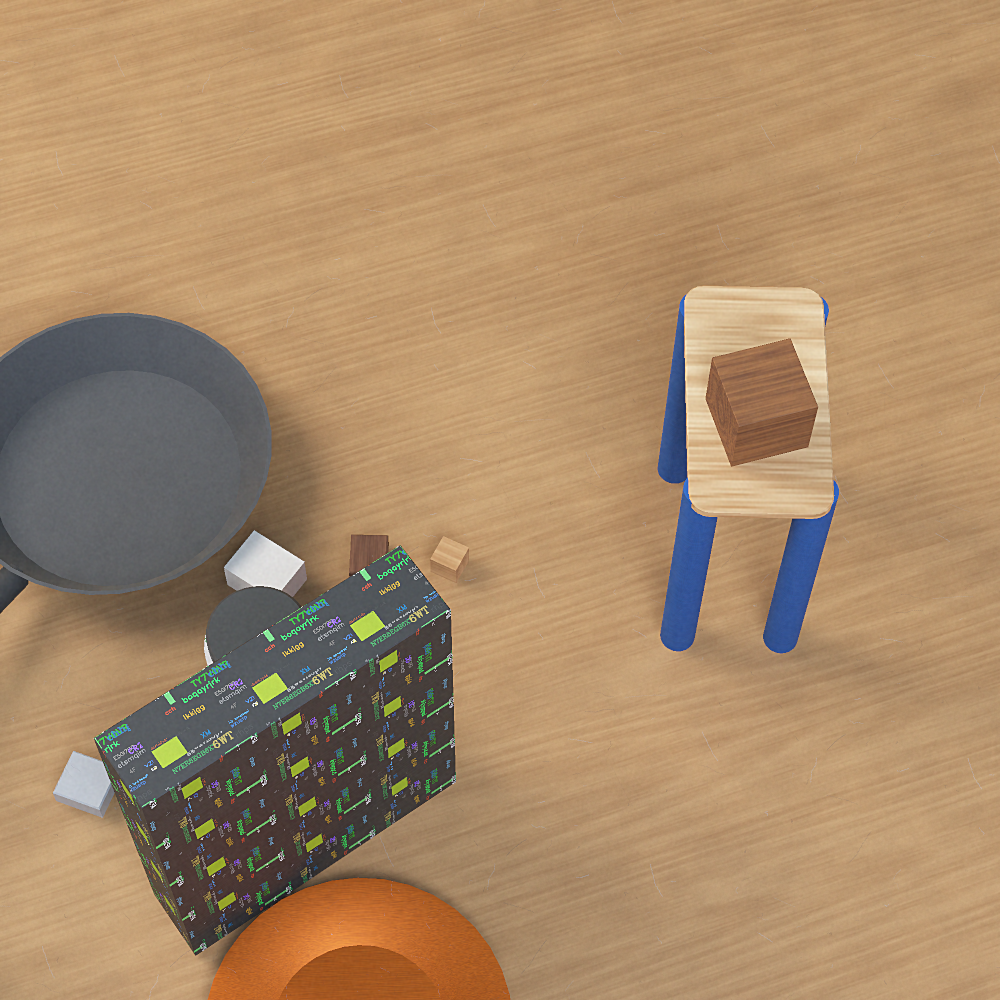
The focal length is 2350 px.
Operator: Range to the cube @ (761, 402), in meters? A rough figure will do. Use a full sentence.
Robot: The distance between the camera and the cube @ (761, 402) comes out to 1.5 meters.
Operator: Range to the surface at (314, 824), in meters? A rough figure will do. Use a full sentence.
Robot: The distance between the camera and the surface at (314, 824) comes out to 1.6 meters.
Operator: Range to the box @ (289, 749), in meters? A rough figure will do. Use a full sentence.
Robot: The distance between the camera and the box @ (289, 749) comes out to 1.4 meters.
